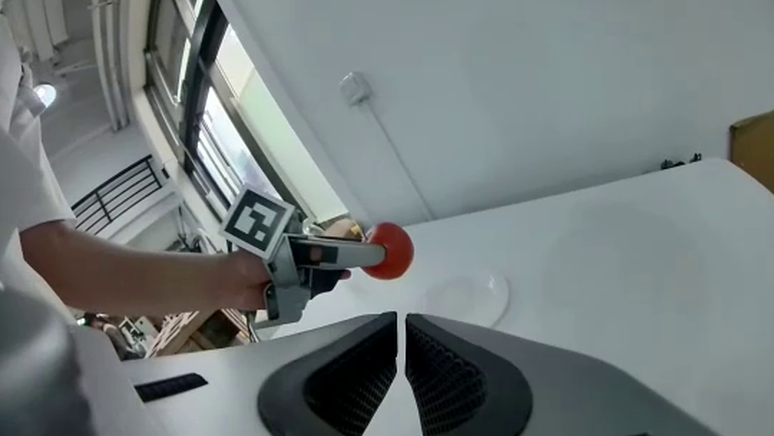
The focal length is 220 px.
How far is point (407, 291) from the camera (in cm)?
46.2
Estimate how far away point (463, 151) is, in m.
0.614
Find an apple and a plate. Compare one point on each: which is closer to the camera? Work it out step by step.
Apple: pixel (390, 250), depth ~ 28.3 cm
Plate: pixel (466, 296), depth ~ 36.0 cm
Compare the depths: 28.3 < 36.0
Answer: apple
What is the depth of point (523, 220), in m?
0.446
